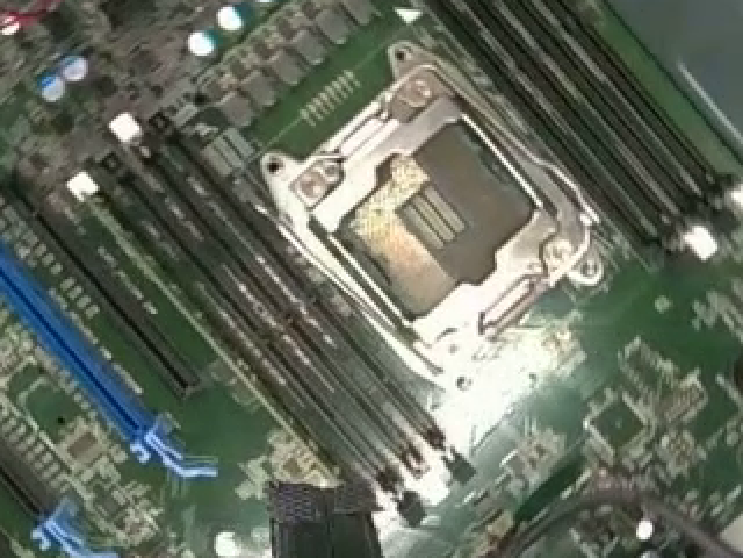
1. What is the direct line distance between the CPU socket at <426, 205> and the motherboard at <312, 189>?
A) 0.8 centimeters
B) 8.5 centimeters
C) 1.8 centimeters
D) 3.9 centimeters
D) 3.9 centimeters
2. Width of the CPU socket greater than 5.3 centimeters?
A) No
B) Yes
B) Yes
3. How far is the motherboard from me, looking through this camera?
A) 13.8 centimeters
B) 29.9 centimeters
B) 29.9 centimeters
